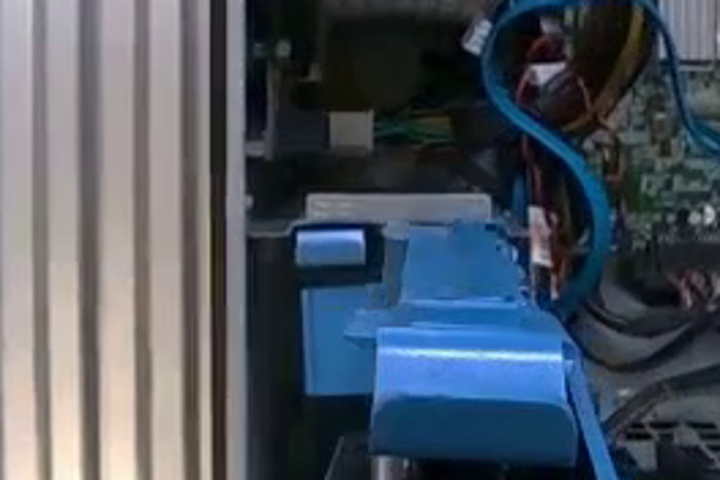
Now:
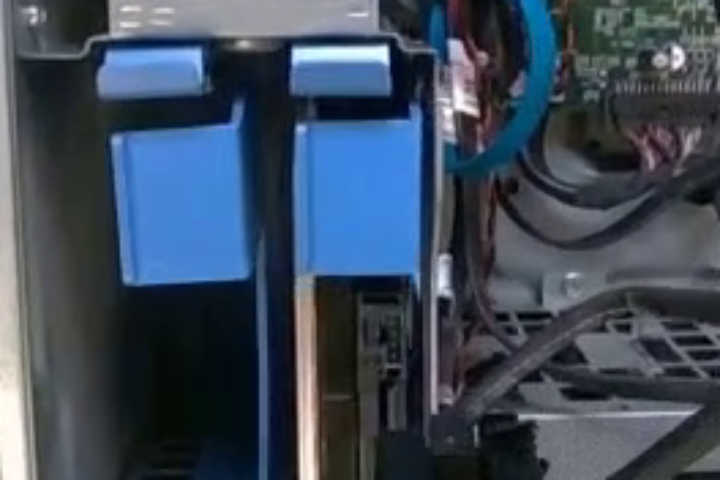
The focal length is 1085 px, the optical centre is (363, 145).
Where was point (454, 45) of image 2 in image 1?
[533, 211]
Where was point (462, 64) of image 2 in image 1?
[539, 226]
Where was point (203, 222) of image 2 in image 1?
[364, 351]
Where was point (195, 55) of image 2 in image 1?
[359, 236]
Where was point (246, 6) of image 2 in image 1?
[398, 202]
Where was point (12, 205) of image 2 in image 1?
[238, 338]
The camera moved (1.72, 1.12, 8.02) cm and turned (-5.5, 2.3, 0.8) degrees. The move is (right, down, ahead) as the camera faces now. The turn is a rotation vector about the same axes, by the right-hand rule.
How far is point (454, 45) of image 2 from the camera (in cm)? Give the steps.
In image 1: (533, 211)
Lens distortion: small
With the camera's turn undone = (533, 211) rotated by (5.5, -2.3, -0.8) degrees = (489, 105)
Shift in y = 105 - 45 = 60 px
Pixels from centre = 105 - 145 = -40 px
Depth = (focal length * move down - pixels from centre * move ahead) / shift = (1085 * 1.12 - (-40) * 8.02) / 60 = (1215.2 - (-320.8)) / 60 = 1536 / 60 = 25.6 cm
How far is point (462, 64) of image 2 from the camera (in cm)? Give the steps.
In image 1: (539, 226)
Lens distortion: small
With the camera's turn undone = (539, 226) rotated by (5.5, -2.3, -0.8) degrees = (495, 119)
Shift in y = 119 - 64 = 55 px
Pixels from centre = 119 - 145 = -26 px
Depth = (focal length * move down - pixels from centre * move ahead) / shift = (1085 * 1.12 - (-26) * 8.02) / 55 = (1215.2 - (-208.52)) / 55 = 1423.72 / 55 = 25.9 cm
